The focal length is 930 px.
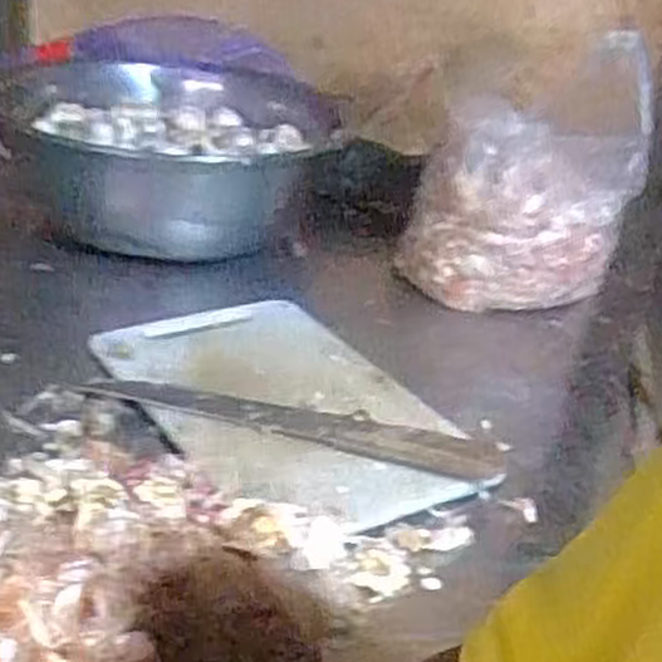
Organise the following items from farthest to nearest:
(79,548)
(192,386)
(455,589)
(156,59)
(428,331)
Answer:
(156,59)
(428,331)
(192,386)
(455,589)
(79,548)

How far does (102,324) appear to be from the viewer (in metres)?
1.11

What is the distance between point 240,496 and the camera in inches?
27.20

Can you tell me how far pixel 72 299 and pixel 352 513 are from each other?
515 millimetres

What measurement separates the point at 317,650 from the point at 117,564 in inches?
5.52

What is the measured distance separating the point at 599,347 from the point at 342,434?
0.49 meters

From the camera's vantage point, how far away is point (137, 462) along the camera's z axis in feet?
2.39

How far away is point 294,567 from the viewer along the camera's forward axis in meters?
0.64

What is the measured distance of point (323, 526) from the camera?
0.69 metres

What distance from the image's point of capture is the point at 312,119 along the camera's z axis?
54.59 inches

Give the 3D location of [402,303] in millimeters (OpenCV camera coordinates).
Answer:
(80, -31, 1059)

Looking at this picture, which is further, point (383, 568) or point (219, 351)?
point (219, 351)

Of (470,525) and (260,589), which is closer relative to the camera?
(260,589)

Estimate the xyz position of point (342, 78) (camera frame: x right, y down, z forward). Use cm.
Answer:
(1.9, -43.5, 161.1)

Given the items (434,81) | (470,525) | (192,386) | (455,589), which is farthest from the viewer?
(434,81)

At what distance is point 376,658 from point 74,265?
0.61 meters

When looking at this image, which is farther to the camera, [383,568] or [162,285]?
[162,285]

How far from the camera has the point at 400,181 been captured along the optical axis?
120.4 centimetres

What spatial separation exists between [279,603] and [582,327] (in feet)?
2.12

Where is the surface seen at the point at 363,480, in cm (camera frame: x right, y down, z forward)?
(2.6, 12.0, 74.6)

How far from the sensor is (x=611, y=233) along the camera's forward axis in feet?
3.50

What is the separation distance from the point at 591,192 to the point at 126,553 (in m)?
0.67

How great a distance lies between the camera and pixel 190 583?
0.59 metres
